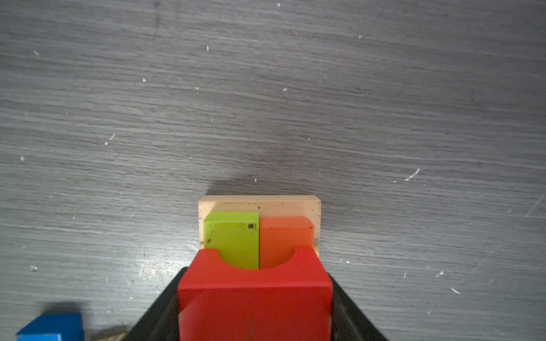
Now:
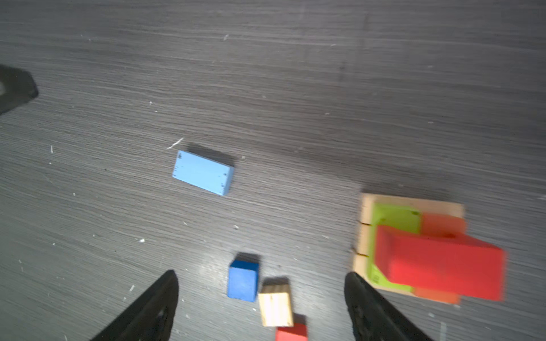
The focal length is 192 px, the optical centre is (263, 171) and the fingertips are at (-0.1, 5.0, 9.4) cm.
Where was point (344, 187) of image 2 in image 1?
[183, 190]
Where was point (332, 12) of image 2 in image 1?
out of view
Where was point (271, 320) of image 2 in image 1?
out of view
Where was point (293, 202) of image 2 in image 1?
[115, 220]
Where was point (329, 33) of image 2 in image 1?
out of view
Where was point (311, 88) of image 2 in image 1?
[113, 38]
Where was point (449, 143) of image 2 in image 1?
[308, 118]
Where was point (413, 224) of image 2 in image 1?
[250, 243]
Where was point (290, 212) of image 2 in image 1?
[113, 235]
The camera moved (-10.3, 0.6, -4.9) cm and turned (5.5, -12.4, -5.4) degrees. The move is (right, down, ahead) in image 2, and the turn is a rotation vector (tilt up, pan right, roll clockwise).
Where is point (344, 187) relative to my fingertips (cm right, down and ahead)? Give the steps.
Same point in image 1: (183, 190)
Lens distortion: small
Corrected for the turn = (183, 190) rotated by (-5.5, 12.4, 5.4) degrees = (226, 202)
Disparity in x = 226 − 344 = -118 px
Pixels from centre = 226 − 263 = -37 px
Depth = (focal length × move right − pixels from centre × move ahead) / disparity = (192 × (-10.3) − (-37) × (-4.9)) / (-118) = (-1977.6 − 181.3) / (-118) = -2158.9 / (-118) = 18.3 cm
Right of the camera = (x − centre x) × depth / focal length = (344 − 263) × 18.3 / 192 = 7.7 cm
Down from the camera = (y − centre y) × depth / focal length = (187 − 171) × 18.3 / 192 = 1.5 cm
Offset = (right, down, depth) − fingertips = (7.7, 1.5, 18.3) − (-0.1, 5.0, 9.4) = (7.8, -3.5, 8.9) cm
Between the fingers? no
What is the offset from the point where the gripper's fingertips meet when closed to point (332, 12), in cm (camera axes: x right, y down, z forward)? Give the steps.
Same point in image 1: out of view, so can't triangulate
Depth by eye ≈ 18.3 cm
Right of the camera ≈ 6.6 cm
Down from the camera ≈ -14.3 cm
Offset = (right, down, depth) − fingertips = (6.6, -14.3, 18.3) − (-0.1, 5.0, 9.4) = (6.7, -19.3, 8.9) cm
Between the fingers? no
